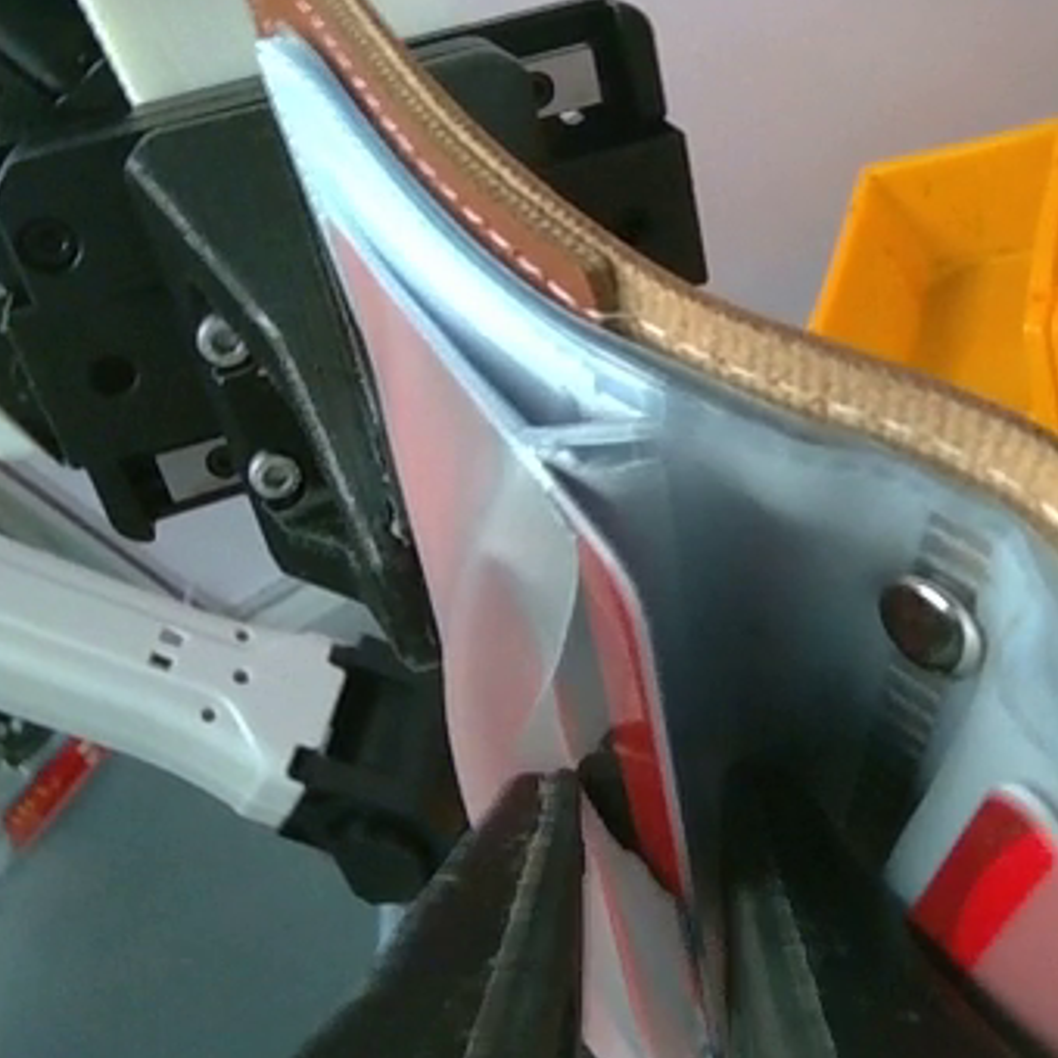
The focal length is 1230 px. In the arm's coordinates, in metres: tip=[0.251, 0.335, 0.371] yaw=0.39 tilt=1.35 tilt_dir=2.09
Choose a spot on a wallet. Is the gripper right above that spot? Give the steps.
Wallet: at (726, 543)
Where the gripper would land: (652, 835)
Gap right in the image ≈ 0.017 m
Gap up in the image ≈ 0.007 m
Image right, in the arm's axes = (cos(yaw), sin(yaw)) = (cos(0.39), sin(0.39)) = (0.925, 0.380)
Image up, in the arm's axes = (-sin(yaw), cos(yaw)) = (-0.380, 0.925)
Move = gap right × image right + gap up × image up = 0.017 × (0.925, 0.380) + 0.007 × (-0.380, 0.925) = (0.013, 0.013) m
Goal = tip + move = (0.251, 0.335) + (0.013, 0.013) = (0.264, 0.348) m
Distance to move = √(0.013² + 0.013²) = 0.018 m
Lined up (within 0.02 m)? 0.018 < 0.02, so yes
